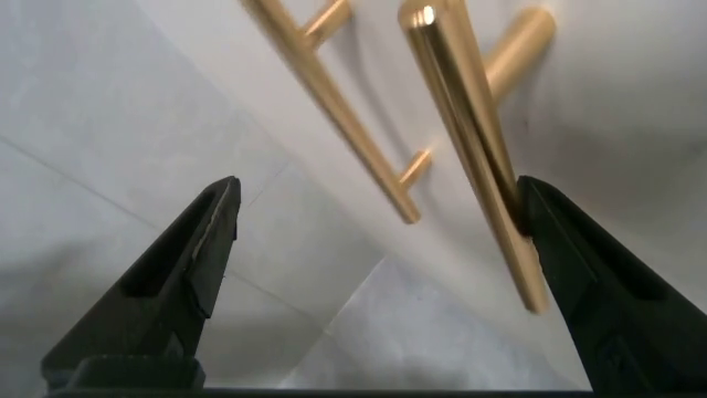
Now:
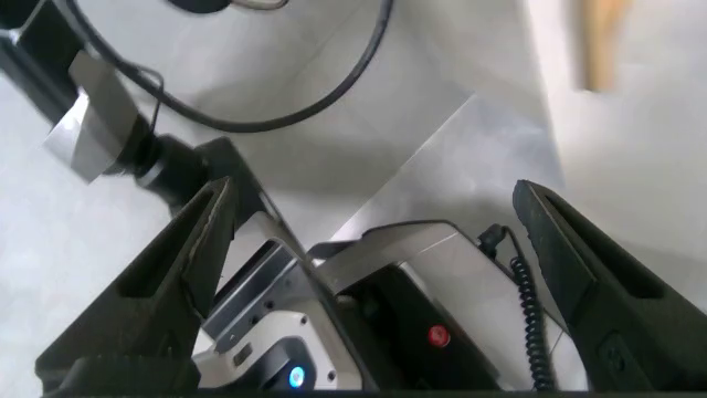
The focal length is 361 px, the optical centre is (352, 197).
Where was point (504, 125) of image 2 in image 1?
[424, 286]
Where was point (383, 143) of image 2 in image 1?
[303, 310]
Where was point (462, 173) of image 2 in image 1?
[388, 339]
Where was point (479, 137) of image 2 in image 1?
[402, 298]
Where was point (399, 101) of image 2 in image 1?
[313, 270]
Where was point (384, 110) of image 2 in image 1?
[298, 281]
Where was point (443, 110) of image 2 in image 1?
[363, 267]
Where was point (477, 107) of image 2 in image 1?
[397, 264]
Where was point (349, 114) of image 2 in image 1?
[258, 294]
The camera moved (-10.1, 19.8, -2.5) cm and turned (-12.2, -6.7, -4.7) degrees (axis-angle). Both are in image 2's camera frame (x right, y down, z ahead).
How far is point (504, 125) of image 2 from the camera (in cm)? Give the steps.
Same point in image 1: (424, 286)
Lens distortion: small
Without the rotation = (424, 286) rotated by (12.2, 6.7, 4.7) degrees = (462, 216)
Disparity in y = 216 - 125 = 91 px
Pixels from centre = 216 - 197 = 19 px
Depth = (focal length · move down - pixels from centre · move ahead) / disparity = (361 · 19.8 - 19 · (-2.5)) / 91 = (7147.8 - (-47.5)) / 91 = 7195.3 / 91 = 79.1 cm
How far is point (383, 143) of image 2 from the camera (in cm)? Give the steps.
Same point in image 1: (303, 310)
Lens distortion: small
Without the rotation = (303, 310) rotated by (12.2, 6.7, 4.7) degrees = (341, 227)
Disparity in y = 227 - 143 = 84 px
Pixels from centre = 227 - 197 = 30 px
Depth = (focal length · move down - pixels from centre · move ahead) / disparity = (361 · 19.8 - 30 · (-2.5)) / 84 = (7147.8 - (-75)) / 84 = 7222.8 / 84 = 86.0 cm
